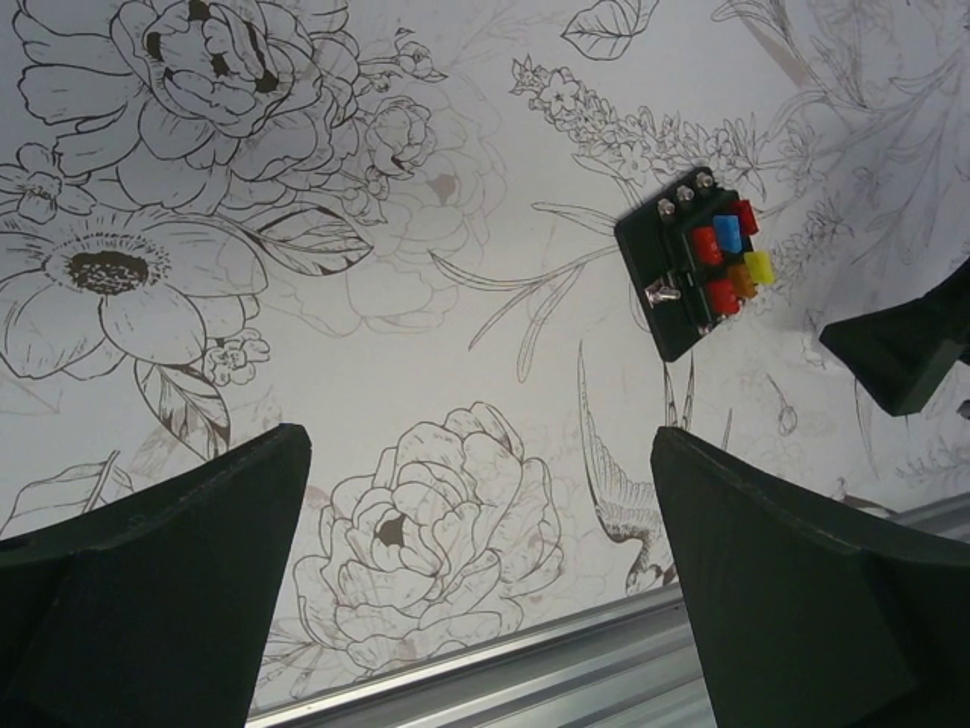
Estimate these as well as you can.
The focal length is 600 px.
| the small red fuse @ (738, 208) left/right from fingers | 0.137 m to the right |
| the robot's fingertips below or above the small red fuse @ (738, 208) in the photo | below |
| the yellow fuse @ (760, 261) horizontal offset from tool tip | 0.151 m to the right |
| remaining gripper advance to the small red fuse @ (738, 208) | 0.176 m |
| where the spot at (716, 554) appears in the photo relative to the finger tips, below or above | below |
